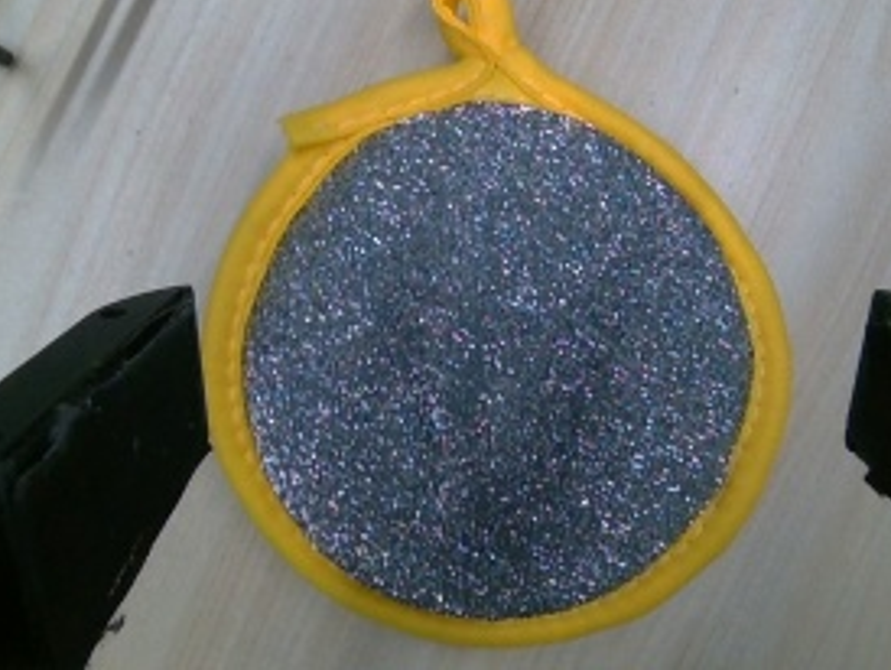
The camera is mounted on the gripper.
Prompt: Give me the width of the round pot holder at (499,369), please.
Response: approximately 122 millimeters

